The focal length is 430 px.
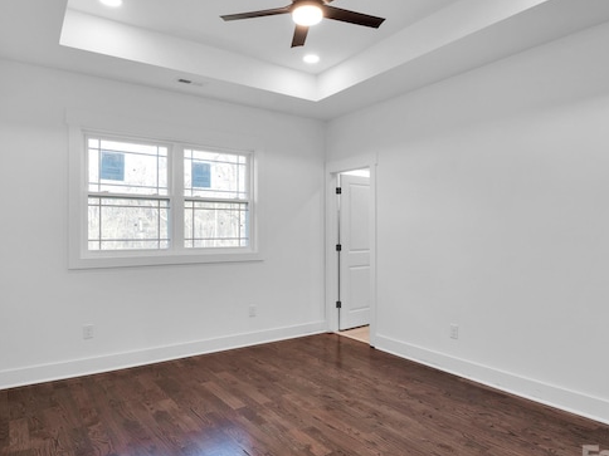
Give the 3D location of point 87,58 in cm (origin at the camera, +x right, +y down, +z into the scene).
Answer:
(-183, -143, 361)

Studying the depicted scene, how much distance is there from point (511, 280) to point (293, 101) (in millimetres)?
2880

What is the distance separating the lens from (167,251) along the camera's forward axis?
4474 mm

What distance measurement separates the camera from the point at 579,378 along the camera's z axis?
3098 millimetres

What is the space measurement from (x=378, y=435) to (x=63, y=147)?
3.53 m

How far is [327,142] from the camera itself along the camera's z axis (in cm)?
560

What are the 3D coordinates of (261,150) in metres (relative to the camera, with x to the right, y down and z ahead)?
(-0.51, -0.92, 5.05)

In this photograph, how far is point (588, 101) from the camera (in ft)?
9.96

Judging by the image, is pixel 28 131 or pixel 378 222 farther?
pixel 378 222

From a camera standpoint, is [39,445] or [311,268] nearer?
[39,445]

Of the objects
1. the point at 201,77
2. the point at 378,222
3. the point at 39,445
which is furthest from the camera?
the point at 378,222

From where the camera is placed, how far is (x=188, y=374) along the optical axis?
3.98 m

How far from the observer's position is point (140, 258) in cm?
424

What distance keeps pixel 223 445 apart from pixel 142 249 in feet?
7.55

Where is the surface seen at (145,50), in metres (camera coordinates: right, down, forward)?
(-1.38, -1.55, 3.72)

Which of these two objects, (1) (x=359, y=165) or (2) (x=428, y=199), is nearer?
(2) (x=428, y=199)

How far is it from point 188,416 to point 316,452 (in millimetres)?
1040

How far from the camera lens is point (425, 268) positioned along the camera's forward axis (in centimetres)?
427

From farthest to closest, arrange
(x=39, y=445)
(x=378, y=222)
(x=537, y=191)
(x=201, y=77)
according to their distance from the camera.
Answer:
(x=378, y=222) > (x=201, y=77) > (x=537, y=191) > (x=39, y=445)

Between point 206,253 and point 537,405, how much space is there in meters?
3.33

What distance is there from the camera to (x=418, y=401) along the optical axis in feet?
11.0

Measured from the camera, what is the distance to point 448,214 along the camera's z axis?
4056 mm

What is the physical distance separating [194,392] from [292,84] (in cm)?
318
